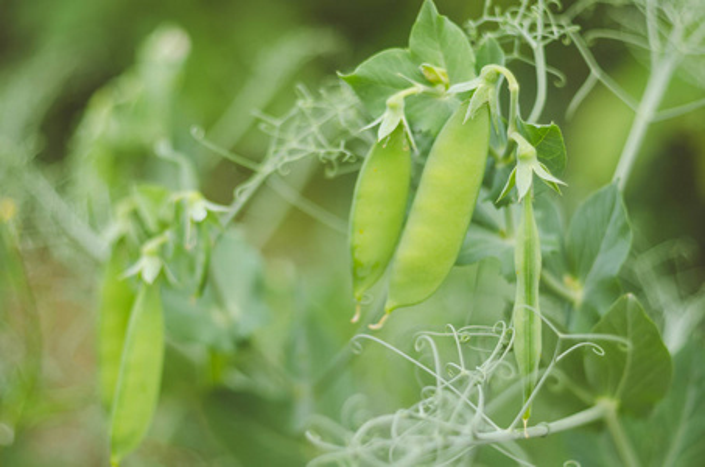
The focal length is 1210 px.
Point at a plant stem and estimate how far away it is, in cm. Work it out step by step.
Location: (645, 114)
Endpoints: (618, 186), (671, 52)
Size in pixels = sqrt((671 - 618)^2 + (186 - 52)^2) = 144 px
Real size: about 5.8 cm
Distance = focal length * real size / size in pixels = 1210 * 5.8 / 144 = 48.7 cm
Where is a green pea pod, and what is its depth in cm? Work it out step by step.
Location: (528, 302)
Endpoints: (528, 419), (529, 195)
Size in pixels = sqrt((529 - 528)^2 + (419 - 195)^2) = 224 px
Real size: about 6.8 cm
Distance = focal length * real size / size in pixels = 1210 * 6.8 / 224 = 36.7 cm
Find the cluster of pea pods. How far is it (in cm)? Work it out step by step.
Location: (444, 215)
Endpoints: (400, 94), (525, 417)
Size in pixels = sqrt((525 - 400)^2 + (417 - 94)^2) = 346 px
Real size: about 11.0 cm
Distance = focal length * real size / size in pixels = 1210 * 11.0 / 346 = 38.5 cm
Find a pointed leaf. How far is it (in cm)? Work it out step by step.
Location: (632, 361)
Endpoints: (623, 298), (637, 414)
Size in pixels = sqrt((637 - 623)^2 + (414 - 298)^2) = 117 px
Real size: about 4.1 cm
Distance = focal length * real size / size in pixels = 1210 * 4.1 / 117 = 42.4 cm
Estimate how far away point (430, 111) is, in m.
0.397
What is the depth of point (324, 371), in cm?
53.8
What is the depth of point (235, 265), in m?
0.541
